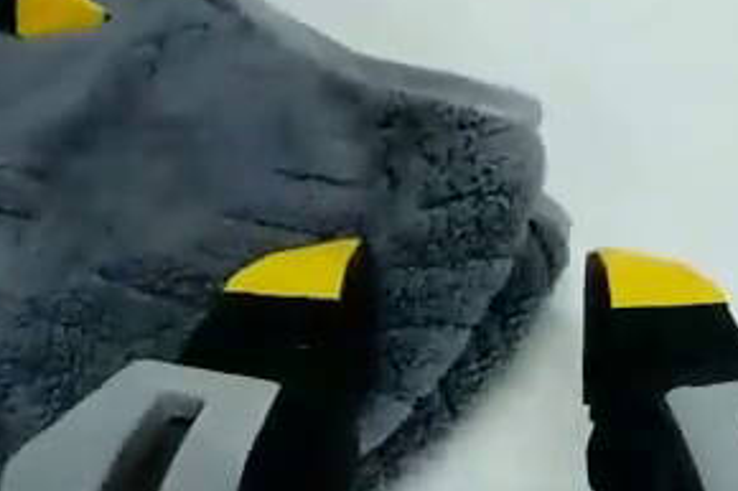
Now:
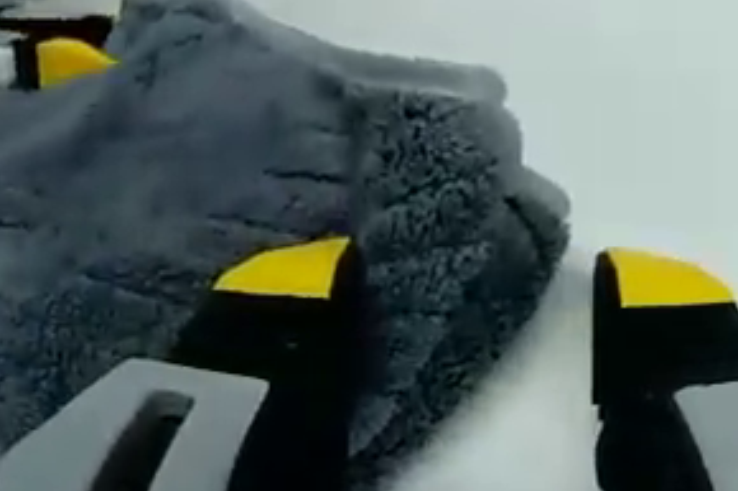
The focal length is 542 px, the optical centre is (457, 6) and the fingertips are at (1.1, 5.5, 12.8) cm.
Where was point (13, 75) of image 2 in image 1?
out of view
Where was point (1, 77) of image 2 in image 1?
out of view
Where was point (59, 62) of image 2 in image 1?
[41, 4]
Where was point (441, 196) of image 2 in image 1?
[483, 207]
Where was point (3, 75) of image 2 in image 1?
out of view
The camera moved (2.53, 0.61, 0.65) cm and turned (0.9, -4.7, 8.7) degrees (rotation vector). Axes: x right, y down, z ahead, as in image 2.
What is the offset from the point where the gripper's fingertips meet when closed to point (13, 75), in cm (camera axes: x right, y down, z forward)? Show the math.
In image 1: out of view, so can't triangulate
Depth ~ 21.0 cm
Right of the camera ~ -23.1 cm
Down from the camera ~ 3.6 cm
Offset = (right, down, depth) - fingertips = (-23.1, 3.6, 21.0) - (1.1, 5.5, 12.8) = (-24.2, -1.9, 8.2) cm
Between the fingers? no
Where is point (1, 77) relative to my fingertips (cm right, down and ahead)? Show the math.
In image 1: out of view, so can't triangulate
Depth ~ 20.6 cm
Right of the camera ~ -23.9 cm
Down from the camera ~ 3.7 cm
Offset = (right, down, depth) - fingertips = (-23.9, 3.7, 20.6) - (1.1, 5.5, 12.8) = (-25.0, -1.8, 7.8) cm
Between the fingers? no
